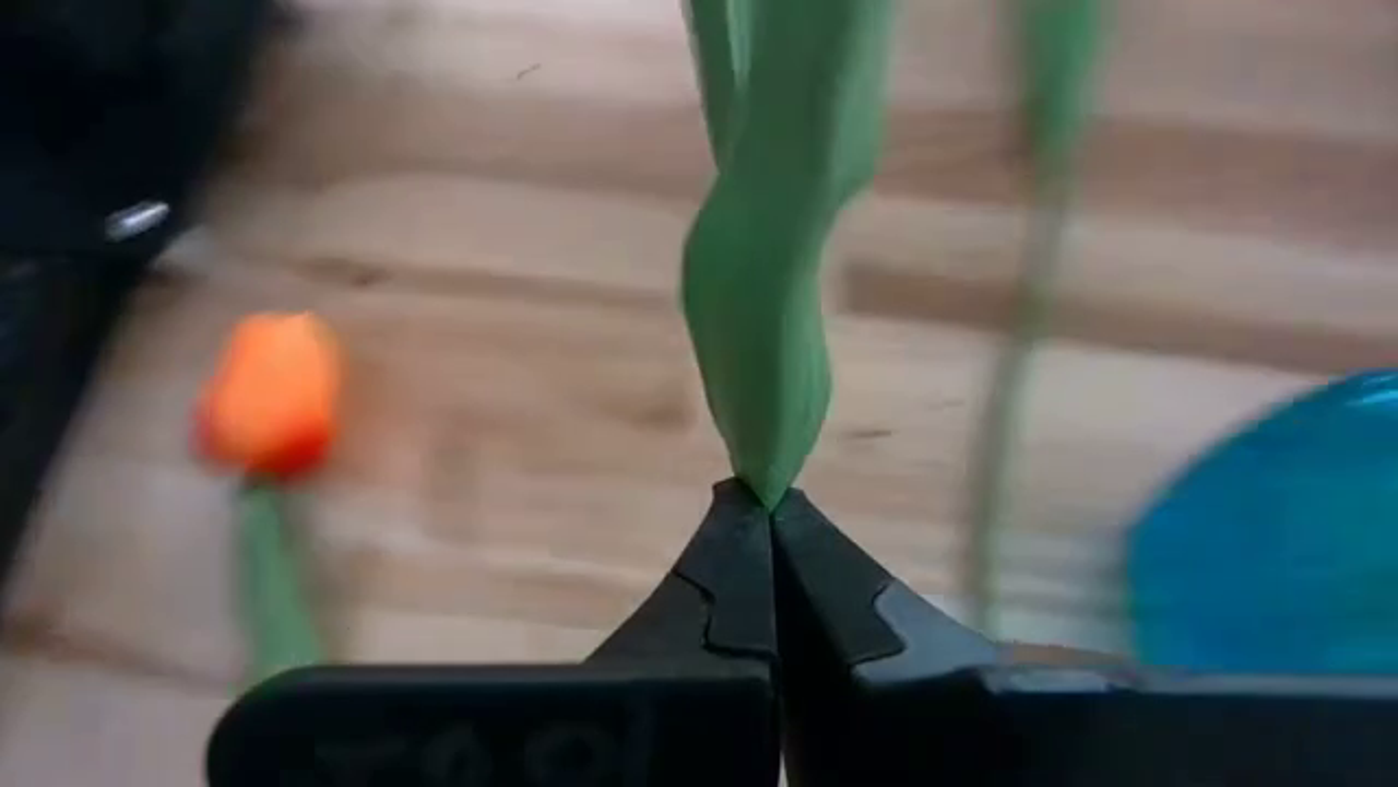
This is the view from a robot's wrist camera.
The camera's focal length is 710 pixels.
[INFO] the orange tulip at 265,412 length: 0.042 metres
